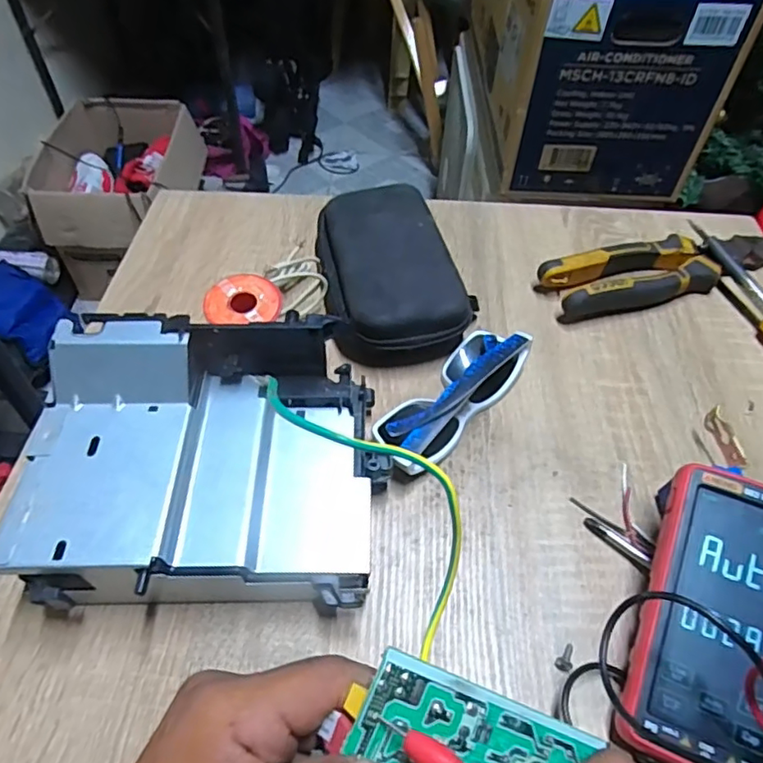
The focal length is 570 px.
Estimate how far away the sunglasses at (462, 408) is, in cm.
39.6
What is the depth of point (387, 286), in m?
0.446
